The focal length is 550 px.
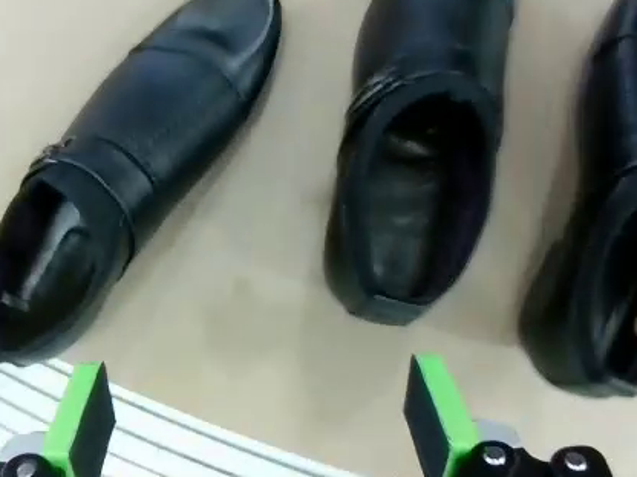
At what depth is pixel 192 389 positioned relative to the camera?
1.164 ft

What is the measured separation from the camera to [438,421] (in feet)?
0.373

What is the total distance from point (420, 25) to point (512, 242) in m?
0.157

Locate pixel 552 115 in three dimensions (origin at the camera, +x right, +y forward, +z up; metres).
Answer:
(0.160, 0.349, 0.081)

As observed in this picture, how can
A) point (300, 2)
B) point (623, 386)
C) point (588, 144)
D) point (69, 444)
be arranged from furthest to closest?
point (300, 2), point (588, 144), point (623, 386), point (69, 444)

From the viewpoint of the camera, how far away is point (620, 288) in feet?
0.896

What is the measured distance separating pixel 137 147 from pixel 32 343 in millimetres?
116

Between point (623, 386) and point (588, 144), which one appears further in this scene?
point (588, 144)

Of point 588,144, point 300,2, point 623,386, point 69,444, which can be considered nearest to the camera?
point 69,444

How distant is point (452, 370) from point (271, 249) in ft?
0.478

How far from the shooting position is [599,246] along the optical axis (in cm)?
26.3

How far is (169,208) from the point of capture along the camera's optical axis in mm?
294

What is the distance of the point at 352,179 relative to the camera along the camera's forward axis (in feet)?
0.881

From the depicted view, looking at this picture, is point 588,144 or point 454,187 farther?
point 588,144

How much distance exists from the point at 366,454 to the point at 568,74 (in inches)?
11.60

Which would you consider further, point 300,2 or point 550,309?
point 300,2

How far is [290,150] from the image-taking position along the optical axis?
344mm

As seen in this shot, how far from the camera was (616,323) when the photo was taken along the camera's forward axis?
10.80 inches

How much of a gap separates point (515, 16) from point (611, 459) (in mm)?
337

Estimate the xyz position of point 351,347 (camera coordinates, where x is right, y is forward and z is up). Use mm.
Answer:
(22, 356, -71)

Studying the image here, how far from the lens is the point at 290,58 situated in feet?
1.113

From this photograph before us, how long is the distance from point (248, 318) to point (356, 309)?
9.1cm

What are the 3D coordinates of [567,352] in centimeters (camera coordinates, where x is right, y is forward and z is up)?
(13.4, 27.4, -6.1)
